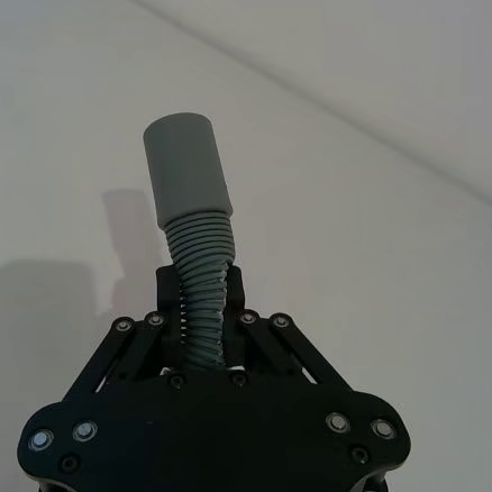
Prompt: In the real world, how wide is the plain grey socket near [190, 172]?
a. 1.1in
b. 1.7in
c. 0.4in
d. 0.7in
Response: a.

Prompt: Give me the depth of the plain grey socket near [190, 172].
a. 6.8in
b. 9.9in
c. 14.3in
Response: a.

